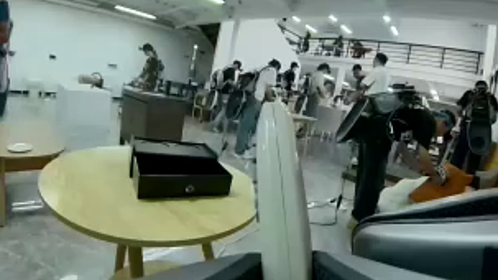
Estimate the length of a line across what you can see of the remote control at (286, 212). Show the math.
Actual span ≈ 2.2 cm
Opposite edges: (259, 215), (308, 211)
Span in pixels = √((308 - 259)² + (215 - 211)²) = 49 px
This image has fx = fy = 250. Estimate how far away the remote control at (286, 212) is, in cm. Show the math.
Depth = focal length × actual span / span in pixels = 250 × 2.2 / 49 = 11.2 cm
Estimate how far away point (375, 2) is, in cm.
381.1
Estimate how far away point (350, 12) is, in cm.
409.0
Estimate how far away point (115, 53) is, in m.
4.773
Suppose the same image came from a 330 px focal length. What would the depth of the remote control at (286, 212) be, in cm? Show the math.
Depth = focal length × actual span / span in pixels = 330 × 2.2 / 49 = 14.8 cm
